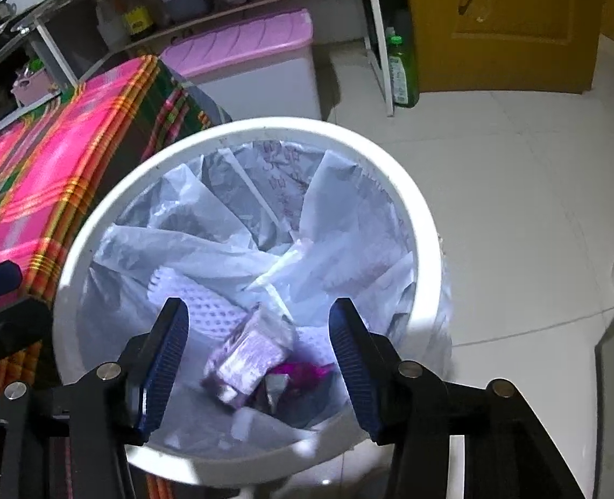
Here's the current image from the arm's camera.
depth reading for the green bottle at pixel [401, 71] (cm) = 87.3
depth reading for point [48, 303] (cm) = 17.1
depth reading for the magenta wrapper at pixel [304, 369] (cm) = 23.5
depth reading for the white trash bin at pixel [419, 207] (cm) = 17.1
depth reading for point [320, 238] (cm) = 29.0
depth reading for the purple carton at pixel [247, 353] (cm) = 22.4
